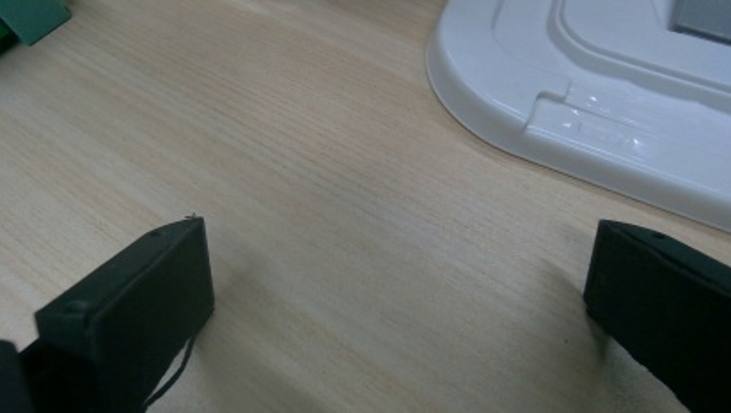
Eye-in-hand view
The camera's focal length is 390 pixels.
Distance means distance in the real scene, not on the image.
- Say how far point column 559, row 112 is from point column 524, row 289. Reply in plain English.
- Around 52 mm, point to point.
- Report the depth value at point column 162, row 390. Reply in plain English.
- 86 mm or so.
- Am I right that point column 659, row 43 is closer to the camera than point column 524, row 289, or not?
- No
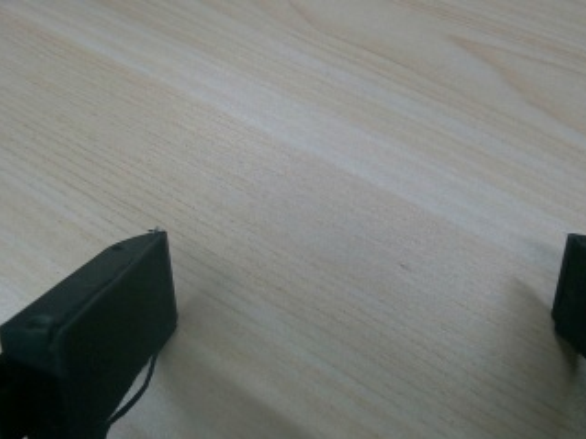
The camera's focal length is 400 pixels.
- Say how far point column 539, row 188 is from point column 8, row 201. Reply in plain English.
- Around 150 mm, point to point.
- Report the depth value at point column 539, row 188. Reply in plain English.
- 107 mm or so.
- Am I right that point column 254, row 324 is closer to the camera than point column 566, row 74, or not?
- Yes
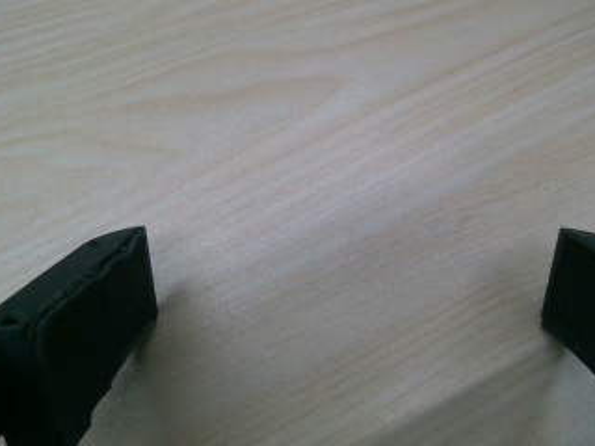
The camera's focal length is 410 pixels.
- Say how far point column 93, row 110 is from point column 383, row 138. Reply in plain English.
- Around 90 mm, point to point.
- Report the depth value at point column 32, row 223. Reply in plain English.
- 111 mm or so.
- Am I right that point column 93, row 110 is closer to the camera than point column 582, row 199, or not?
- No
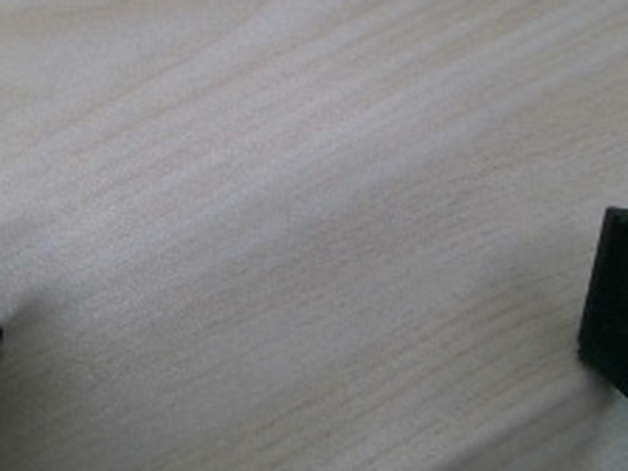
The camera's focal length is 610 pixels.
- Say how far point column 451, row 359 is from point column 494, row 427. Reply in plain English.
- Around 11 mm, point to point.
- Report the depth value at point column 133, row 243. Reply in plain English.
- 101 mm or so.
